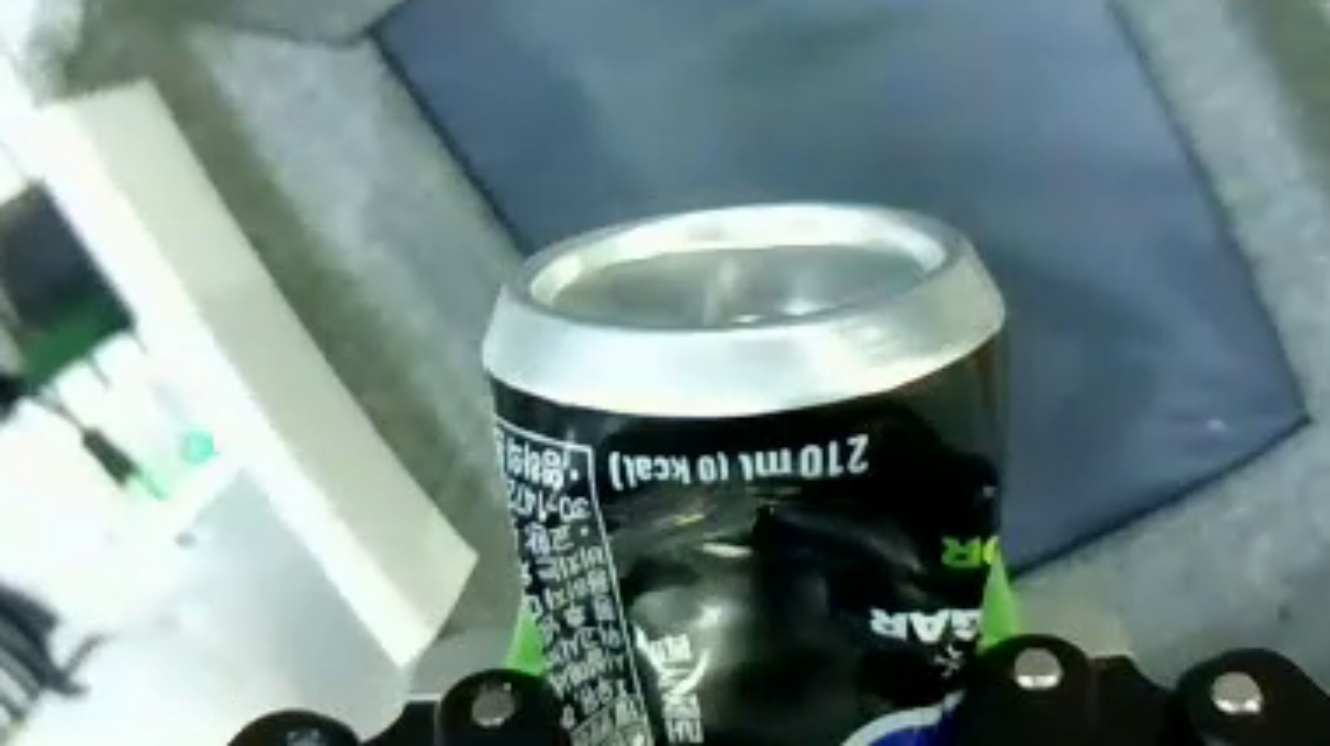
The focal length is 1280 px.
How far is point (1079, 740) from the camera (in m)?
0.097
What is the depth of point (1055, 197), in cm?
30.8
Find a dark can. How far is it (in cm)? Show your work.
Pixel: (743, 401)
Opposite edges: (526, 588), (981, 588)
Apparent size = 981 - 526 = 455 px
Real size ~ 4.0 cm
Distance = focal length * real size / apparent size = 1280 * 4.0 / 455 = 11.3 cm
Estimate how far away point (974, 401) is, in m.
0.109
